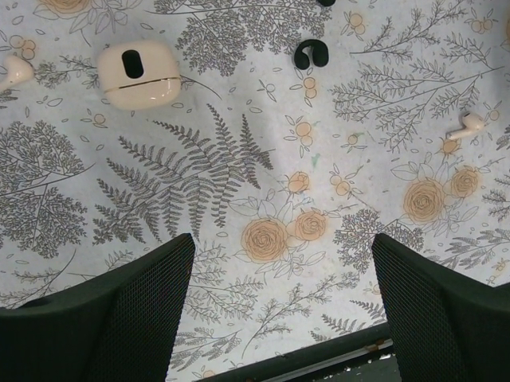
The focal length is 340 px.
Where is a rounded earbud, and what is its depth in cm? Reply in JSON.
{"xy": [319, 49], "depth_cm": 26.0}
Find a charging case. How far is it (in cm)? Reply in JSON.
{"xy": [139, 76], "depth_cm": 23.2}
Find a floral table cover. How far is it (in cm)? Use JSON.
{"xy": [294, 161], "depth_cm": 28.4}
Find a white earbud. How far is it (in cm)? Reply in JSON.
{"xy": [472, 119], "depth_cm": 28.8}
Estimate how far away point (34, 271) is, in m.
0.27
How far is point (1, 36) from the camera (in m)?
0.24
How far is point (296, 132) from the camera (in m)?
0.28
